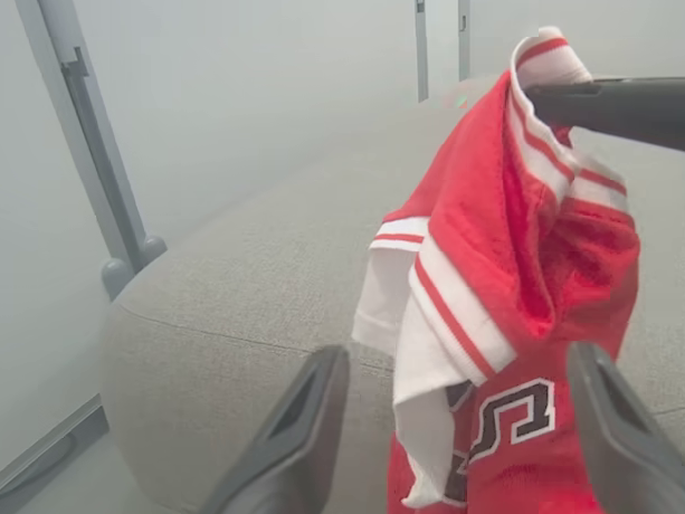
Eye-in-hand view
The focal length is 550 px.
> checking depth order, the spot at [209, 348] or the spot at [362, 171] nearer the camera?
The spot at [209, 348].
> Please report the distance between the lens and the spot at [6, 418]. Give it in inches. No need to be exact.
29 inches.
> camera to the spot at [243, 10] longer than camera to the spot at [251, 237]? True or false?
True.
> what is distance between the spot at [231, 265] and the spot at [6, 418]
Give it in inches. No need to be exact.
17 inches.
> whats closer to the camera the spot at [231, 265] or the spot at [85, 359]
The spot at [231, 265].
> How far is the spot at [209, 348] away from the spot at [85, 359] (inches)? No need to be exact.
17 inches.
